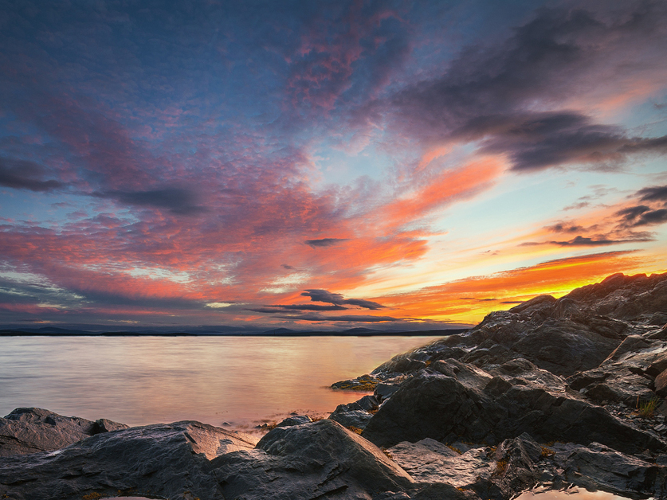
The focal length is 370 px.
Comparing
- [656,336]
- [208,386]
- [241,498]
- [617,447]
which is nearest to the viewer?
[241,498]

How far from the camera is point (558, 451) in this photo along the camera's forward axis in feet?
42.2

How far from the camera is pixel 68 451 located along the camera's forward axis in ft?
36.7

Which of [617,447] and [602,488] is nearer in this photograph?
[602,488]

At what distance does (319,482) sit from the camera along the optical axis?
29.8 feet

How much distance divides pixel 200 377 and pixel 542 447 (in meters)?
43.5

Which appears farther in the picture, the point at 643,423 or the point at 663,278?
the point at 663,278

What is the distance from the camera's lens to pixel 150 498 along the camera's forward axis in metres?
9.12

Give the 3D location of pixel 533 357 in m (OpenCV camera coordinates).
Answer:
(15.77, 8.68, 31.00)

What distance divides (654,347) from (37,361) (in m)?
84.0

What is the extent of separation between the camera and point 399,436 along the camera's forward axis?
48.6ft

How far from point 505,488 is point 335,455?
4.75 meters

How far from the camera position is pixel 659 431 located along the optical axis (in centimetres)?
1425

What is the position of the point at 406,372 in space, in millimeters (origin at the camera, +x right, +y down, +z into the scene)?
(7380, 12768, 39295)

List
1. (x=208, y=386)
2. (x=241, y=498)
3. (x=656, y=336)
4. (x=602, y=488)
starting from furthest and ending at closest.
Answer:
(x=208, y=386), (x=656, y=336), (x=602, y=488), (x=241, y=498)

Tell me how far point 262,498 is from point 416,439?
26.4ft

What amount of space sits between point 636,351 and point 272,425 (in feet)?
73.7

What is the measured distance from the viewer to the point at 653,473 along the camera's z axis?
11.0m

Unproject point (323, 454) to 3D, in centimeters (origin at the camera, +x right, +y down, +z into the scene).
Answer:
(-31, 549, 996)

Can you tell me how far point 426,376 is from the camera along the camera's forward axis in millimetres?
16471

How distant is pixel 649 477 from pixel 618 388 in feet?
28.9

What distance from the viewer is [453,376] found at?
16511 millimetres

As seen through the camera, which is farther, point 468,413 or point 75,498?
point 468,413
